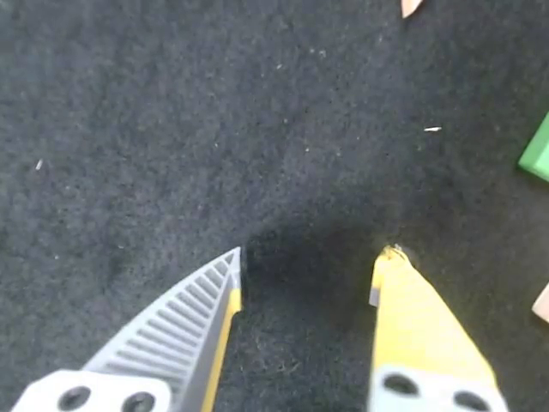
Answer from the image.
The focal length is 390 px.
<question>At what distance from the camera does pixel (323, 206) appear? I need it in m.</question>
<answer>0.127 metres.</answer>
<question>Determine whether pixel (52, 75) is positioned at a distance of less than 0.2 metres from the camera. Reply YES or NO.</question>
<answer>YES.</answer>
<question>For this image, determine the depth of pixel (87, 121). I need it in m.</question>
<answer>0.120 metres.</answer>
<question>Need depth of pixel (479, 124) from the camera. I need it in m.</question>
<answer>0.120 metres.</answer>
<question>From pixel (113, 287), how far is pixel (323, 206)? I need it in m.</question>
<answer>0.077 metres.</answer>
